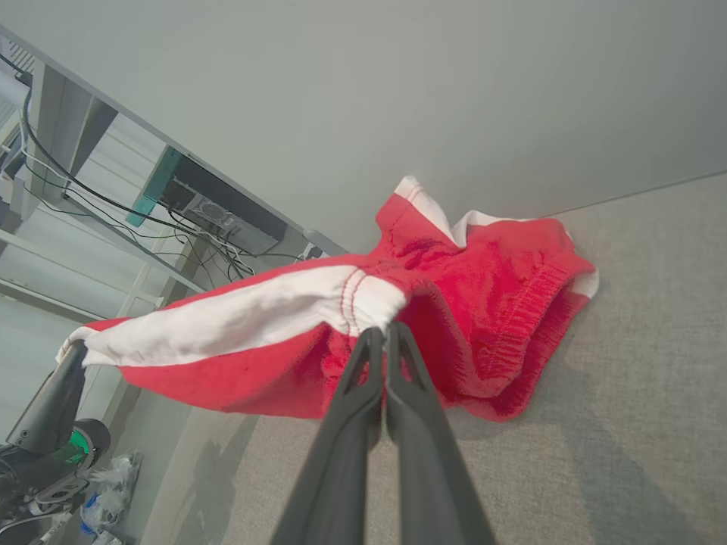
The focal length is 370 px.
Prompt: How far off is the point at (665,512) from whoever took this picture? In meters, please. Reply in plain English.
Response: From the viewpoint of this photo, the point at (665,512) is 0.14 m away.

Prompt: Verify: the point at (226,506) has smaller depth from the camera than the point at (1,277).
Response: yes

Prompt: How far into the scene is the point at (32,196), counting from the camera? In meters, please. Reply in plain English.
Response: The point at (32,196) sits 0.95 m from the camera.

